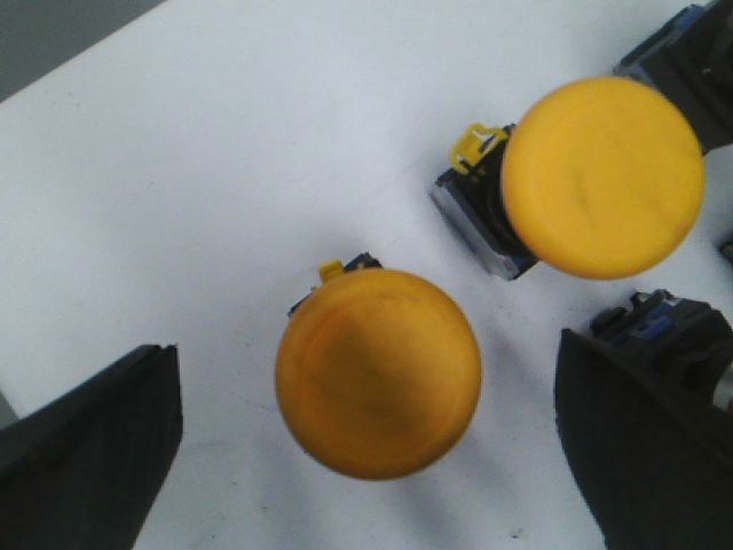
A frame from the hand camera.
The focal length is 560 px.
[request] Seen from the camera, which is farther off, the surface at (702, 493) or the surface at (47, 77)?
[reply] the surface at (47, 77)
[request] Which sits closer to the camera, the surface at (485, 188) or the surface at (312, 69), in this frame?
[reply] the surface at (485, 188)
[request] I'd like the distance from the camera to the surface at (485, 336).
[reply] 178 mm
